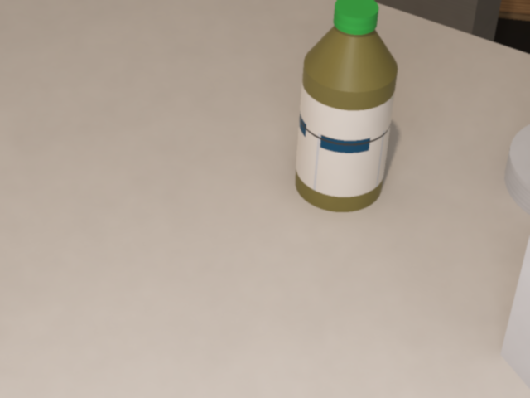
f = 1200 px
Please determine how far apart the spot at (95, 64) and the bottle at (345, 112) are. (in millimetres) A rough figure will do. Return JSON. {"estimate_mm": 284}
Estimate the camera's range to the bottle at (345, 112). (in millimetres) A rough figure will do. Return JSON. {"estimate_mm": 834}
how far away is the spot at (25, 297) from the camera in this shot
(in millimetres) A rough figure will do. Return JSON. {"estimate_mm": 813}
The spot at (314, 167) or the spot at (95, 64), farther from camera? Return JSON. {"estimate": "spot at (95, 64)"}
